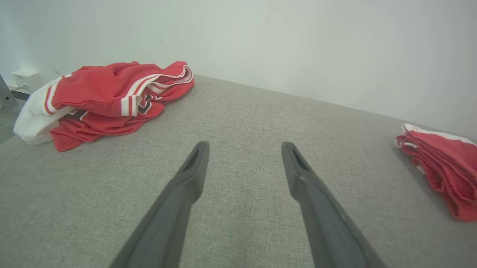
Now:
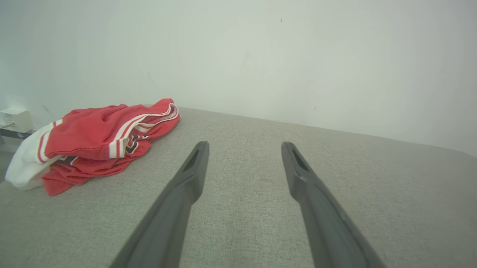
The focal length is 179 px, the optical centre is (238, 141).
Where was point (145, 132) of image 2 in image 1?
[158, 93]
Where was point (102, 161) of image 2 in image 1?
[113, 119]
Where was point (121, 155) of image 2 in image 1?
[134, 113]
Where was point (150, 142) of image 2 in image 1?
[163, 104]
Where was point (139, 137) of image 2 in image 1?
[152, 97]
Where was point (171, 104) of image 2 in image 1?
[186, 66]
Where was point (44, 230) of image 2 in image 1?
[52, 185]
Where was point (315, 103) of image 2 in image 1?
[337, 79]
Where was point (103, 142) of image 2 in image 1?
[115, 97]
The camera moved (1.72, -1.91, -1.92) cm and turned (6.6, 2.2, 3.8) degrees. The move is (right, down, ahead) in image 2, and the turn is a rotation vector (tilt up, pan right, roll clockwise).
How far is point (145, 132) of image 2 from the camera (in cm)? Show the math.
Same point in image 1: (158, 93)
Lens distortion: small
With the camera's turn undone = (158, 93) rotated by (-6.6, -2.2, -3.8) degrees = (149, 119)
Disparity in y = 119 - 132 = -13 px
Pixels from centre = 119 - 141 = -22 px
Depth = (focal length * move down - pixels from centre * move ahead) / disparity = (179 * (-1.91) - (-22) * (-1.92)) / (-13) = (-341.89 - 42.24) / (-13) = -384.13 / (-13) = 29.5 cm
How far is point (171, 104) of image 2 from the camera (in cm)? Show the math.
Same point in image 1: (186, 66)
Lens distortion: small
With the camera's turn undone = (186, 66) rotated by (-6.6, -2.2, -3.8) degrees = (177, 92)
Disparity in y = 92 - 104 = -12 px
Pixels from centre = 92 - 141 = -49 px
Depth = (focal length * move down - pixels from centre * move ahead) / disparity = (179 * (-1.91) - (-49) * (-1.92)) / (-12) = (-341.89 - 94.08) / (-12) = -435.97 / (-12) = 36.3 cm
